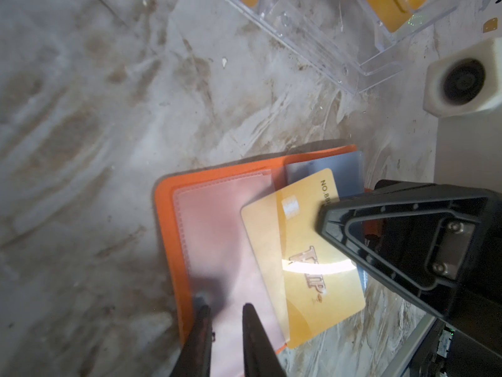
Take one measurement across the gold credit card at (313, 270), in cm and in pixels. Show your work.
Physical span ≈ 8.5 cm
Opposite edges: (284, 188), (333, 325)
Apparent span = √((333 - 284)² + (325 - 188)²) = 145 px
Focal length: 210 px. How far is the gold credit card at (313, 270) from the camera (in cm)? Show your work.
Distance from the camera = focal length · physical span / apparent span = 210 · 8.5 / 145 = 12.3 cm
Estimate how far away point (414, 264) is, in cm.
11.9
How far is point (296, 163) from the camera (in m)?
0.118
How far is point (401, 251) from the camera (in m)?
0.129
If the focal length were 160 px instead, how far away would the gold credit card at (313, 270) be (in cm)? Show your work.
Distance from the camera = focal length · physical span / apparent span = 160 · 8.5 / 145 = 9.4 cm
